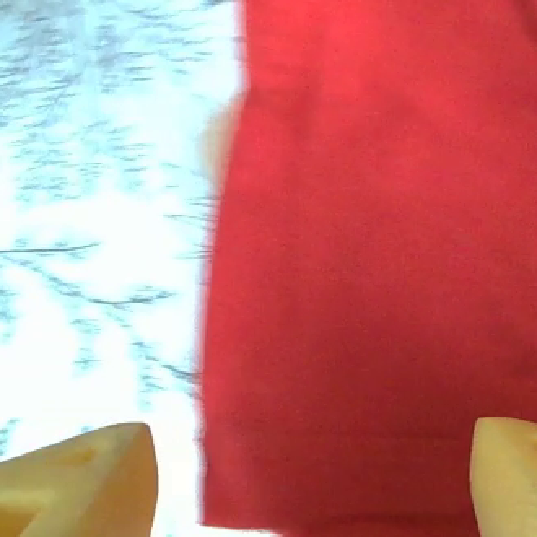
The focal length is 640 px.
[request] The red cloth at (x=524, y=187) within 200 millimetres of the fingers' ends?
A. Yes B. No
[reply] A.
